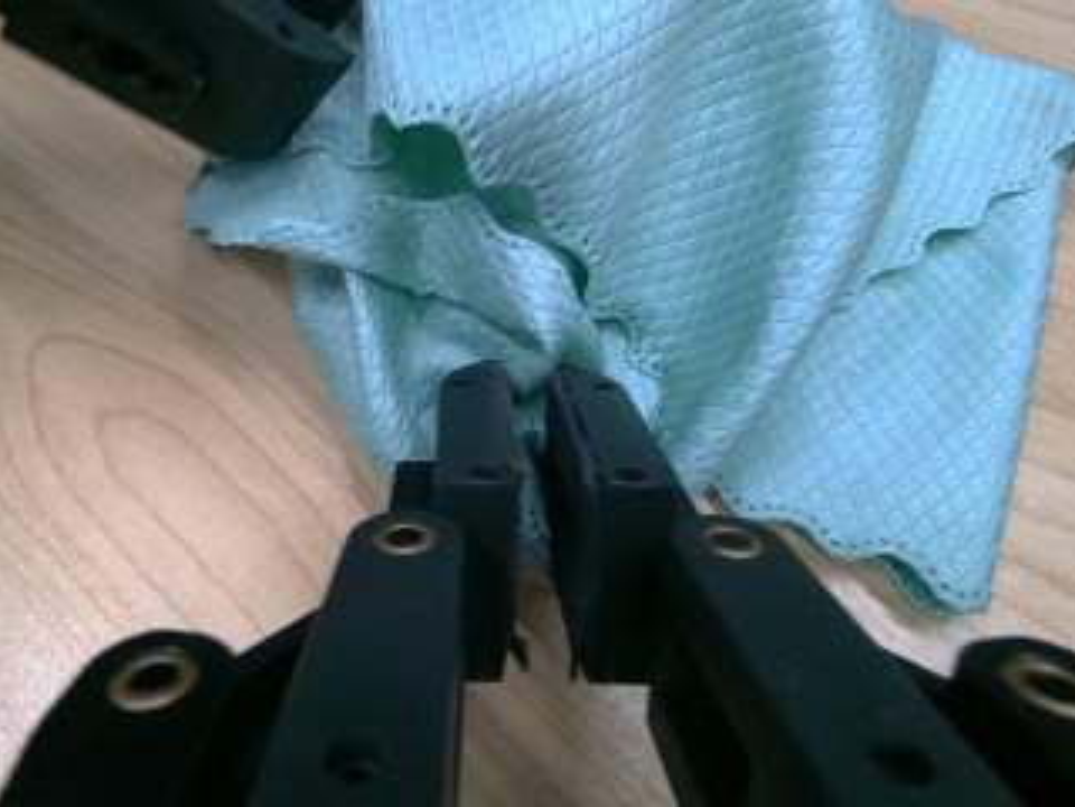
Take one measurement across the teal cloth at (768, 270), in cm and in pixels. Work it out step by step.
True size ≈ 12.0 cm
Edge pixels: (287, 150), (1036, 338)
Apparent size = sqrt((1036 - 287)^2 + (338 - 150)^2) = 772 px
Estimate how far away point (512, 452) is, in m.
0.075
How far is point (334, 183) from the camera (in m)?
0.099
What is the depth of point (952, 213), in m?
0.128
